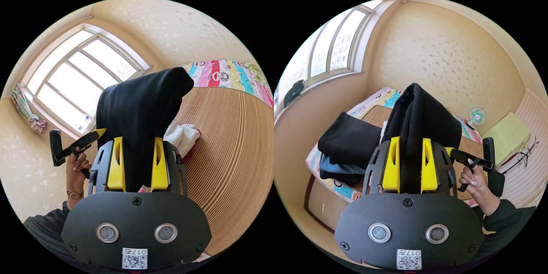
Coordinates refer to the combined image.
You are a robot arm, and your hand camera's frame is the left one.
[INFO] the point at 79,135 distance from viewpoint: 103 centimetres
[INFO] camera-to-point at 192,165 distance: 26 centimetres
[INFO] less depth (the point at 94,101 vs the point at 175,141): the point at 175,141
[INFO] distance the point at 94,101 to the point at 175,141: 125 centimetres
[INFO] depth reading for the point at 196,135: 23 centimetres
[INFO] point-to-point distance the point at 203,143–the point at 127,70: 154 centimetres
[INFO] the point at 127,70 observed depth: 109 centimetres
